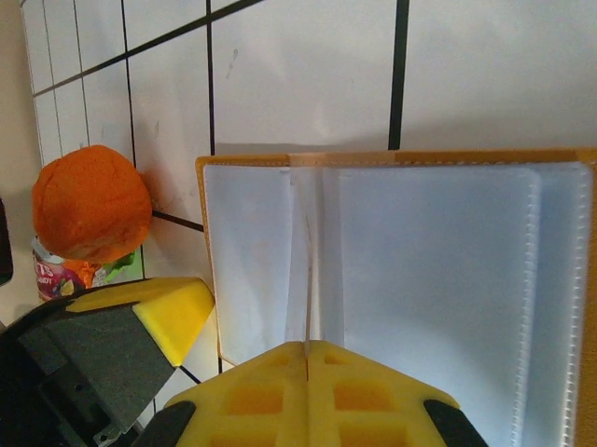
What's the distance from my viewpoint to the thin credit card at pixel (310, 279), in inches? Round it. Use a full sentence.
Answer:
The thin credit card at pixel (310, 279) lies at roughly 5 inches from the camera.
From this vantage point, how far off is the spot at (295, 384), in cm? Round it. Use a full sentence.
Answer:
The camera is separated from the spot at (295, 384) by 7 centimetres.
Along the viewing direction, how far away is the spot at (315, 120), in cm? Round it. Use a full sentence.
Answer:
In this image, the depth of the spot at (315, 120) is roughly 13 centimetres.
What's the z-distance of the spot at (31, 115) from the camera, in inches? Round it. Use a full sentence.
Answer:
The distance between the lens and the spot at (31, 115) is 20 inches.
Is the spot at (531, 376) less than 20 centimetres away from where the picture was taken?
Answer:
yes
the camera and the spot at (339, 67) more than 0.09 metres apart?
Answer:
yes
